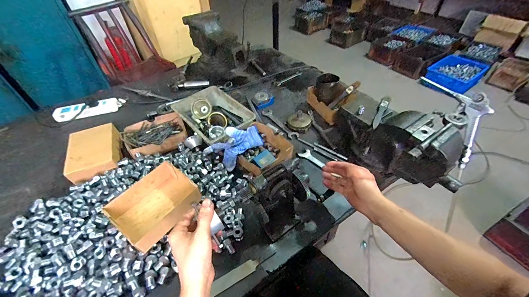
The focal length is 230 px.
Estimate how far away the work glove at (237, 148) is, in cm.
65.2
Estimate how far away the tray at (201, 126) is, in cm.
76.3
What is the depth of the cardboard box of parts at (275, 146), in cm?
67.3
